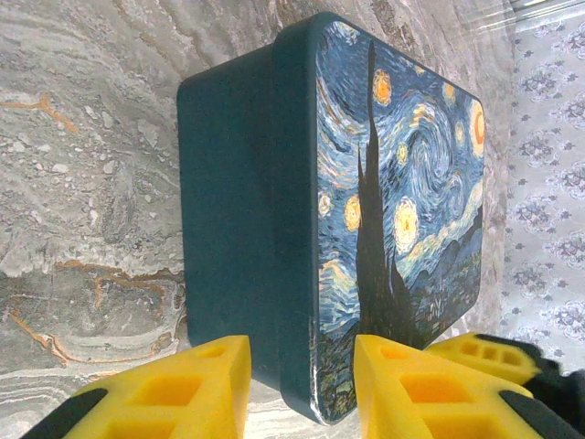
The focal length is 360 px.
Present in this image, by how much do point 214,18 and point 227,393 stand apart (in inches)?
6.19

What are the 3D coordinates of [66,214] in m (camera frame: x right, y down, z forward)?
(-0.077, -0.002, 0.121)

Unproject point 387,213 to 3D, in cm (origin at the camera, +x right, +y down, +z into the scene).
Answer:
(3.5, -0.2, 13.1)

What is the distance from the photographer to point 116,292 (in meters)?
0.135

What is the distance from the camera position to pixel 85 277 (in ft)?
0.416

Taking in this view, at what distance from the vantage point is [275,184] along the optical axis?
108 mm

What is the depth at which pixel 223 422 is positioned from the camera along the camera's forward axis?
0.066 metres

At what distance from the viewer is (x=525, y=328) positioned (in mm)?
612

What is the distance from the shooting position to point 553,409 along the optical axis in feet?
0.562

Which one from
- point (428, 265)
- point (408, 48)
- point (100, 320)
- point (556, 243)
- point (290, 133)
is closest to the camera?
point (290, 133)

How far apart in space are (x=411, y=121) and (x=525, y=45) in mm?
676

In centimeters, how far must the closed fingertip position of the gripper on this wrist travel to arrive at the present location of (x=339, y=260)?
3.1

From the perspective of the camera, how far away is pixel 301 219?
0.102 meters

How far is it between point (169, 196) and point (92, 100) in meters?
0.045

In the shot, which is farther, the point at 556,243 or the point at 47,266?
the point at 556,243

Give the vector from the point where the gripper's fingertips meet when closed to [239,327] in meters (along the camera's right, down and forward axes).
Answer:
(-0.021, 0.005, 0.037)

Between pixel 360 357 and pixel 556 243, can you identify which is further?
pixel 556 243

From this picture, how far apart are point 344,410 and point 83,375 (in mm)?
93

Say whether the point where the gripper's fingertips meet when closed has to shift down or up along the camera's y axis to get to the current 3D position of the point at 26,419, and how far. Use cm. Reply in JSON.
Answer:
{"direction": "down", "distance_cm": 3.0}

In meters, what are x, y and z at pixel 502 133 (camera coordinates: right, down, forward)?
(0.328, -0.133, 0.551)

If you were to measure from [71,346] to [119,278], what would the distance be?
27 millimetres

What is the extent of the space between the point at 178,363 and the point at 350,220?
65 mm

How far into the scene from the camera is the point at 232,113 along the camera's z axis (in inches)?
4.80

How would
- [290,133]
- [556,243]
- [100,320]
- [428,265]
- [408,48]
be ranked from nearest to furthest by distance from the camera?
[290,133] → [100,320] → [428,265] → [408,48] → [556,243]

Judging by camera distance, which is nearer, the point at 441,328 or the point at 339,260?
the point at 339,260

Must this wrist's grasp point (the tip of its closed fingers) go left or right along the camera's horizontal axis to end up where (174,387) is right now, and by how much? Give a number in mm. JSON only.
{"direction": "left", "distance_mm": 26}

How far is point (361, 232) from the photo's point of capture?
0.389 feet
